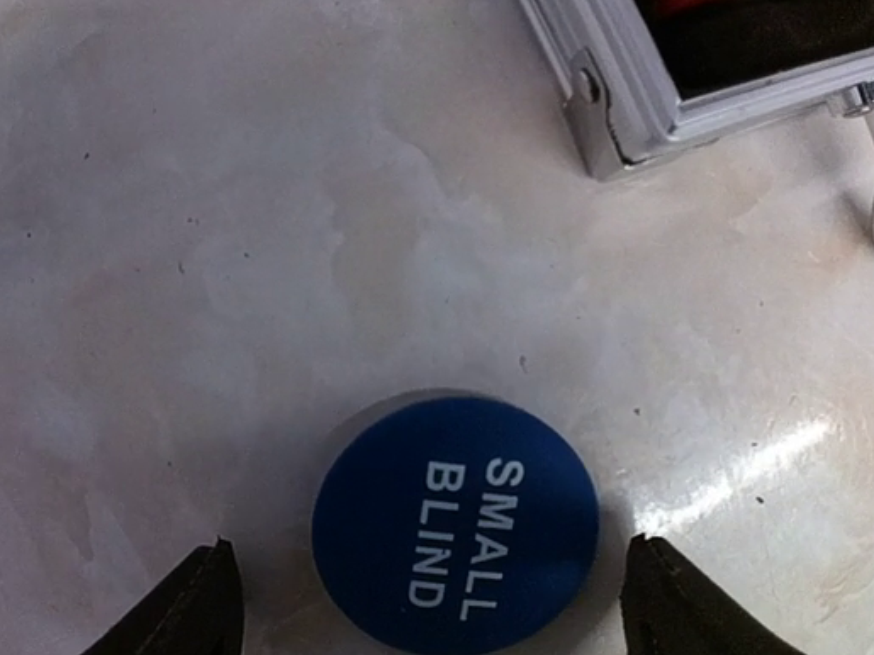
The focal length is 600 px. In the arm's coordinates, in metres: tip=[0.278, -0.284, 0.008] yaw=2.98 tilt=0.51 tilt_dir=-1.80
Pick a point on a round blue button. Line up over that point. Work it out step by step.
Round blue button: at (457, 516)
Spot straight below the gripper: (430, 576)
Error right in the image: about 0.004 m
Error up in the image: about 0.011 m
Image right, in the arm's axes = (cos(yaw), sin(yaw)) = (cos(2.98), sin(2.98)) = (-0.987, 0.161)
Image up, in the arm's axes = (-sin(yaw), cos(yaw)) = (-0.161, -0.987)
Move = error right * image right + error up * image up = 0.004 * (-0.987, 0.161) + 0.011 * (-0.161, -0.987) = (-0.006, -0.010) m
New position = tip + move = (0.278, -0.284) + (-0.006, -0.010) = (0.272, -0.294) m
Length of the move = sqrt((-0.006)^2 + (-0.010)^2) = 0.012 m
Lined up before the move (within 0.02 m)? 0.012 < 0.02, so yes
